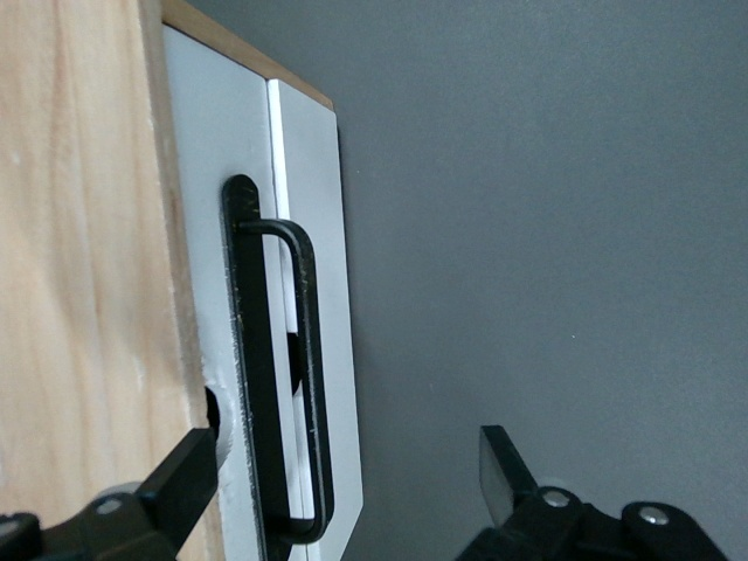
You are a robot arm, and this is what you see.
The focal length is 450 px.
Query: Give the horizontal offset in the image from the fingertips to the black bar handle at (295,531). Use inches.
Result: 1.3 inches to the left to line up with the black bar handle at (295,531).
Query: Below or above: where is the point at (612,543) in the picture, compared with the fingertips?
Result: The point at (612,543) appears below the fingertips in the picture.
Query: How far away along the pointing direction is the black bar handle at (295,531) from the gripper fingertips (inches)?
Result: Close to 2.6 inches.
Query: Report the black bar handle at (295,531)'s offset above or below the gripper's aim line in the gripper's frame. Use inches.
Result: The up/down offset of the black bar handle at (295,531) from the tool axis, in the end effector's frame, is 2.9 inches down.
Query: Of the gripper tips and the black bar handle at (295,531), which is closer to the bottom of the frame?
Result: The black bar handle at (295,531) is closer to the bottom edge than the gripper tips.
